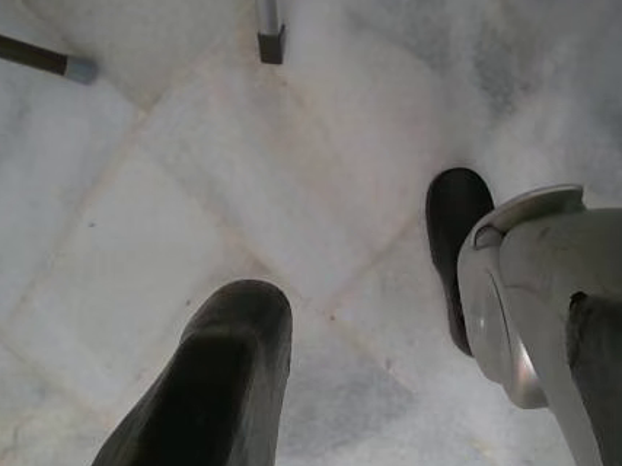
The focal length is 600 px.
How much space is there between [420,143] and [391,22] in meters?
0.12

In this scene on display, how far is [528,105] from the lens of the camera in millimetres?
579

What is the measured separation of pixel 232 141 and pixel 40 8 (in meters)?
0.24

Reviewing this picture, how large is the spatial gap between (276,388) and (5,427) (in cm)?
69.9

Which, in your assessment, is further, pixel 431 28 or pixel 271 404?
pixel 431 28

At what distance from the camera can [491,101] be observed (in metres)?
0.58

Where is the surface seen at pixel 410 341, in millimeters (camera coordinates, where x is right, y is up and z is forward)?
(105, -115, 611)

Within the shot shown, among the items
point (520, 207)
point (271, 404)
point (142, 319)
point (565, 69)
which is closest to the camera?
point (271, 404)

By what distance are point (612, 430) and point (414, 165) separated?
529 mm

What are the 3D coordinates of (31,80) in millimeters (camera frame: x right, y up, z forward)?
(-285, 156, 643)

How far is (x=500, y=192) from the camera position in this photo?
588mm

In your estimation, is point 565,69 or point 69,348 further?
point 69,348

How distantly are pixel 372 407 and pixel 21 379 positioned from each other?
0.38 m

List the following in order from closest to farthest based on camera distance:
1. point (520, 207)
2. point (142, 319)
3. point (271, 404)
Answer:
1. point (271, 404)
2. point (520, 207)
3. point (142, 319)

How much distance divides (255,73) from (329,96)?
0.259ft

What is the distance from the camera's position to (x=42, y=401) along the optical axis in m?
0.67

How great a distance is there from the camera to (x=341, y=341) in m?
0.62

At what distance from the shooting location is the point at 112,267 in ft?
2.13

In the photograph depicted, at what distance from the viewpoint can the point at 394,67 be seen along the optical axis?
594mm

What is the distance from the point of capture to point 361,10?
59.4 cm

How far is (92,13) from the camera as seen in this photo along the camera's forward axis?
630 mm

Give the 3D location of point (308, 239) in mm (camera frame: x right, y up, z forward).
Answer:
(-2, -7, 618)

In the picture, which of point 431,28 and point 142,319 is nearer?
point 431,28
